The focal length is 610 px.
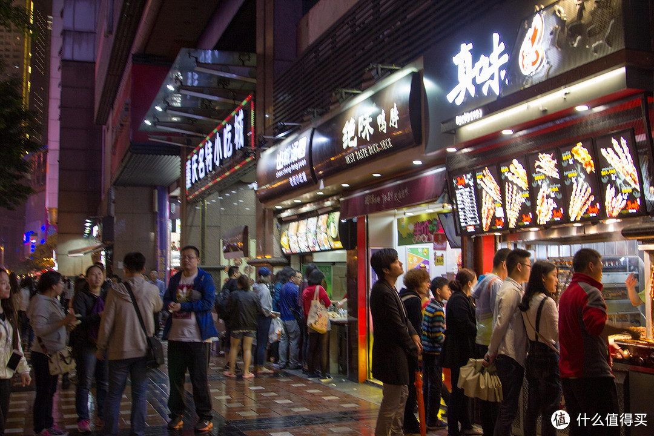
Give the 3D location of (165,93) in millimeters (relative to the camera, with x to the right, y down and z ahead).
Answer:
(-4000, -3073, 15008)

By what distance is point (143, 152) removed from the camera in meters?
20.5

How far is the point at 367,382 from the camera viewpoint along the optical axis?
10.1 meters

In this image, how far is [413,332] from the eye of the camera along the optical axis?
221 inches

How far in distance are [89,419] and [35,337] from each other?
56.3 inches

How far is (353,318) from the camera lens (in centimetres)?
1039

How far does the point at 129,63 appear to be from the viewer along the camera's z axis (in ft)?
80.8

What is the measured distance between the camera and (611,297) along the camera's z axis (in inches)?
251

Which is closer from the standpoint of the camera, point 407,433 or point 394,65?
point 407,433

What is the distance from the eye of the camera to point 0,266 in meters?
6.34

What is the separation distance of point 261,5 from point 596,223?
10961 mm

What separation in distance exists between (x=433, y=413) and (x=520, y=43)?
4.25 meters

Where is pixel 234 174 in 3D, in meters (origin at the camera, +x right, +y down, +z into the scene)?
(-2.41, -1.14, 15.76)

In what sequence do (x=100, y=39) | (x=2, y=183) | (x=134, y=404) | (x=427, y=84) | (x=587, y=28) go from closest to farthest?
(x=587, y=28) → (x=134, y=404) → (x=427, y=84) → (x=2, y=183) → (x=100, y=39)

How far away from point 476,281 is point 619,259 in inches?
62.8

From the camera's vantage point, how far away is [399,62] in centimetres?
868

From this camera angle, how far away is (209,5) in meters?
17.9

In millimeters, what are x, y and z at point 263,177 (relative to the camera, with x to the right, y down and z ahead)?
(-1443, -910, 13727)

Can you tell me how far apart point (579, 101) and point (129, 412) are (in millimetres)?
6689

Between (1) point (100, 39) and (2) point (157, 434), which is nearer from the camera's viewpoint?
(2) point (157, 434)

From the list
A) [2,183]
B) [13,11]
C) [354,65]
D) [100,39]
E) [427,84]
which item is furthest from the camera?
[100,39]

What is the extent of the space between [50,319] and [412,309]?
420cm

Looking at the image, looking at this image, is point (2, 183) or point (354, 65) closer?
point (354, 65)
